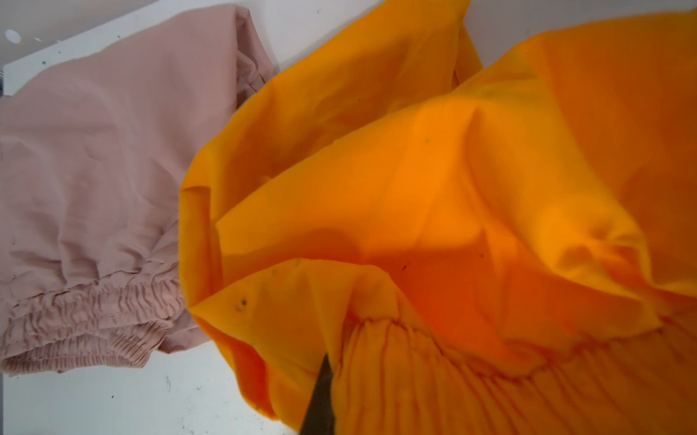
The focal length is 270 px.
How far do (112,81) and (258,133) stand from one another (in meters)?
0.147

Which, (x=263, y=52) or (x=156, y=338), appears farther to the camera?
(x=263, y=52)

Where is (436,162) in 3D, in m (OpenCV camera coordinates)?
(0.035, -0.021, 0.109)

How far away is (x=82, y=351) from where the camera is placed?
23.3cm

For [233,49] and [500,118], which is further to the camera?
[233,49]

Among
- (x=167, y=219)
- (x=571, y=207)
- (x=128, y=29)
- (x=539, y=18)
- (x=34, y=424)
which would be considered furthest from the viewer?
(x=128, y=29)

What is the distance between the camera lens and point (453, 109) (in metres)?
0.096

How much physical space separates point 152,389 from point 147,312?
0.086 meters

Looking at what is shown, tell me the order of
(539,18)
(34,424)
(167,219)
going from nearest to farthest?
(167,219) → (539,18) → (34,424)

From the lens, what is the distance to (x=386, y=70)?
0.728ft

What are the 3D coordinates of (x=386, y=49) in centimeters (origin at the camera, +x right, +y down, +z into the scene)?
(3.0, -12.8, 21.9)

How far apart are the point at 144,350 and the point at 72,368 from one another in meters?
0.103

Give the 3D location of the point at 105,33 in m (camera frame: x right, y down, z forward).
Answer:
(-0.280, -0.198, 0.300)

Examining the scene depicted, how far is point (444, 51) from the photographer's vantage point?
0.695 ft

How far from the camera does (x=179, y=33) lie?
8.52 inches

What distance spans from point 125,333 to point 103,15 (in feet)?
1.131

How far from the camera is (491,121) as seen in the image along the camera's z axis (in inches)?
3.66

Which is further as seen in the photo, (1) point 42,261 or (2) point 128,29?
(2) point 128,29

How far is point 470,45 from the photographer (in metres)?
0.229

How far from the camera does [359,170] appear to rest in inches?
4.32

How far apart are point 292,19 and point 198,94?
0.123 meters

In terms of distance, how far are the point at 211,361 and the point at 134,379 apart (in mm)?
78

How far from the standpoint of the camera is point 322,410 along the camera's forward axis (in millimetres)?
69
